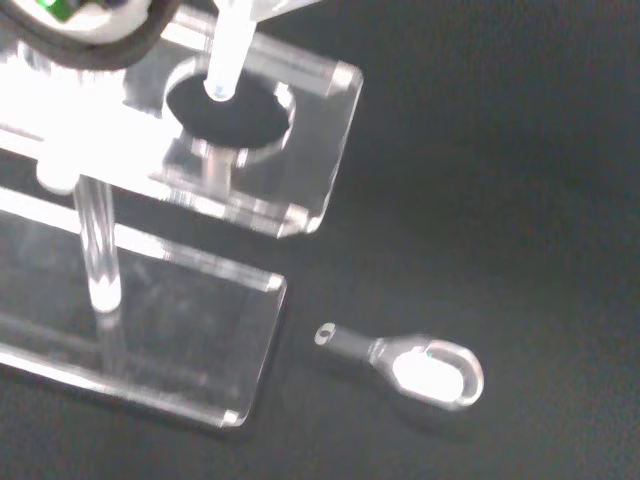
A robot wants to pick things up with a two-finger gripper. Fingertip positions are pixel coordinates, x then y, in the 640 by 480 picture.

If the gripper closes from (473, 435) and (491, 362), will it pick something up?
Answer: No

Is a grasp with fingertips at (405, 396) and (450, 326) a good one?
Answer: Yes

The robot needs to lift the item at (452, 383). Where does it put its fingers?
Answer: [[418, 391], [441, 333]]

